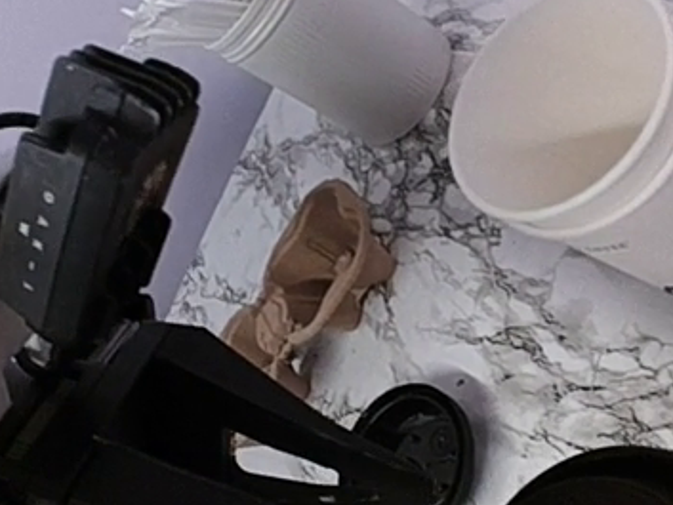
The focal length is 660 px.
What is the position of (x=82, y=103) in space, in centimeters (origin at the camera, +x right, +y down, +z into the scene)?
(-4.1, -2.4, 10.0)

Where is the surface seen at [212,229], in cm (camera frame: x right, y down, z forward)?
(-13.6, -2.5, 71.7)

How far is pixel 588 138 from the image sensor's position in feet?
0.793

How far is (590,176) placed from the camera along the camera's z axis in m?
0.250

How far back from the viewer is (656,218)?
18.3 cm

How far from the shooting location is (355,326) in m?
0.442

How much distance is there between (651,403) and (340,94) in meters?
0.297

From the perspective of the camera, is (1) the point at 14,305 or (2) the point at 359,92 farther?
(2) the point at 359,92

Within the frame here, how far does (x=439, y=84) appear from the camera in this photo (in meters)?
0.464

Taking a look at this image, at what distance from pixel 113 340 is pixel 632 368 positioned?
217mm

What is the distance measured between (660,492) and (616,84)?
0.151 meters

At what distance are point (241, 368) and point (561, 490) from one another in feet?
0.286

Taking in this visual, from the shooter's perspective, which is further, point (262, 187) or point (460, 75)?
point (262, 187)

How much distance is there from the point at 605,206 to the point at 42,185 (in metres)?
0.144

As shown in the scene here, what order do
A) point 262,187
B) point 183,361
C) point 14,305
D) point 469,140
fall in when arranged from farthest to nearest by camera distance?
point 262,187
point 469,140
point 183,361
point 14,305

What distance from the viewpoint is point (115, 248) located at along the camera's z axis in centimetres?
11.9

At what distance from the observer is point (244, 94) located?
29.39 inches

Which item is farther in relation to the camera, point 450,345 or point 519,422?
point 450,345

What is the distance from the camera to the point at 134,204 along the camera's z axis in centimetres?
11.8

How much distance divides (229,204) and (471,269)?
387mm

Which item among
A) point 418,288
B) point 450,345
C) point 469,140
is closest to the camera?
point 469,140

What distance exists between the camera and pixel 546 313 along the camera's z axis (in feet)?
1.054

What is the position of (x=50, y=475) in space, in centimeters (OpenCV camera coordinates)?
(-5.9, 4.6, 12.2)
